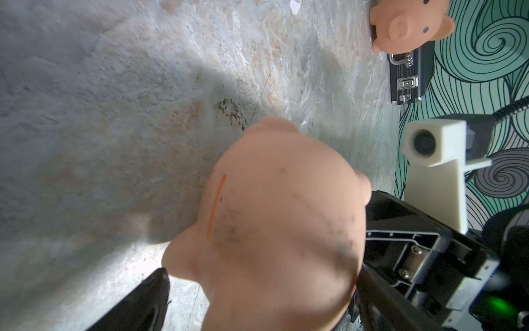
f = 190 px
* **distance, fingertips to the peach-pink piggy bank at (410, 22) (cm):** 41.3
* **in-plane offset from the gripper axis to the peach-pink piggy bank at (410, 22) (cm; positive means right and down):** (24.0, -15.0)
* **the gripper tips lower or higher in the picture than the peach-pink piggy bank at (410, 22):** lower
